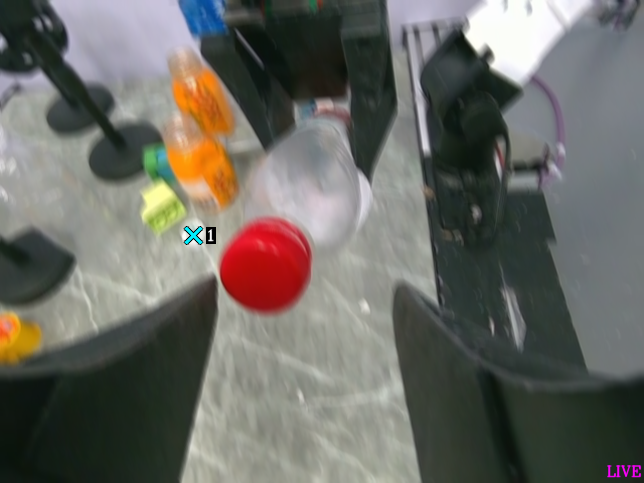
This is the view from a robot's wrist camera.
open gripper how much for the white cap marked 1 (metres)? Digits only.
0.031
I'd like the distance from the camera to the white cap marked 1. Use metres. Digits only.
0.465
